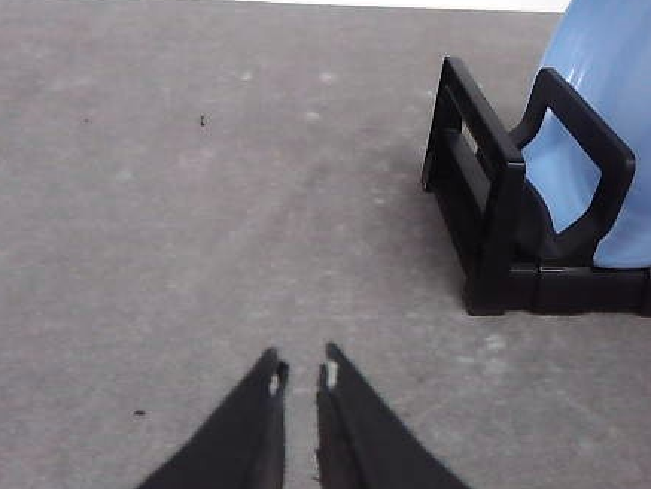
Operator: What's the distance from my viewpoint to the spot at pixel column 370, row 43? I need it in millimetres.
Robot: 618 millimetres.
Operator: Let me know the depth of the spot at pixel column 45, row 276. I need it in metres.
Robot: 0.316 metres.
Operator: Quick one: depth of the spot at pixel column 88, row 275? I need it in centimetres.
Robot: 32.0 centimetres.
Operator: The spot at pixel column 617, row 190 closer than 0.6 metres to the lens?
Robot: Yep.
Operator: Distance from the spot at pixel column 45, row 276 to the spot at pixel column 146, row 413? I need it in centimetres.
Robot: 10.0 centimetres.
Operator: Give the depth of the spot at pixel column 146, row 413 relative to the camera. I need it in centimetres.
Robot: 25.7 centimetres.
